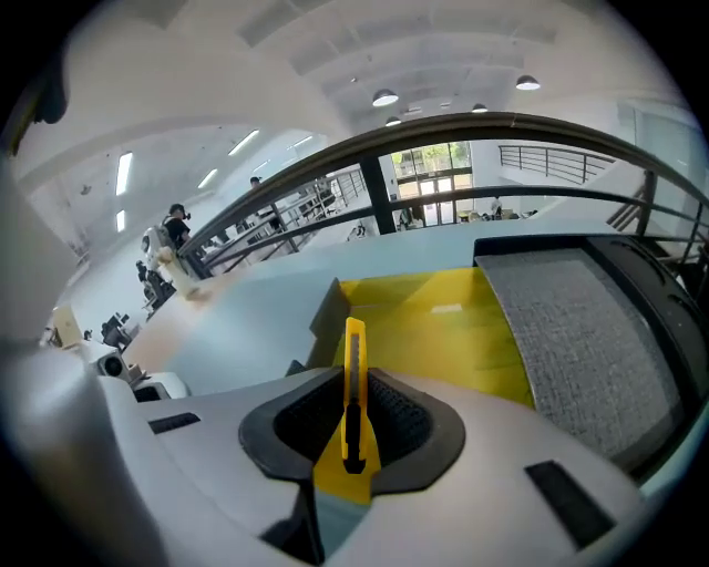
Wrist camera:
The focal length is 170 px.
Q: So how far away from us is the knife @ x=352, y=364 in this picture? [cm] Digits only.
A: 10.4
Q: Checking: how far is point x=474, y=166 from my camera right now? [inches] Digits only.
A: 184.6
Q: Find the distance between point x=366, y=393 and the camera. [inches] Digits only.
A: 3.9
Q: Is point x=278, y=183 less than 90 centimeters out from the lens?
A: Yes
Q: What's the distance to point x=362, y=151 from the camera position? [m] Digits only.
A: 0.422
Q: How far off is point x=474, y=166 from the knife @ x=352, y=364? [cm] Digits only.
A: 781.1
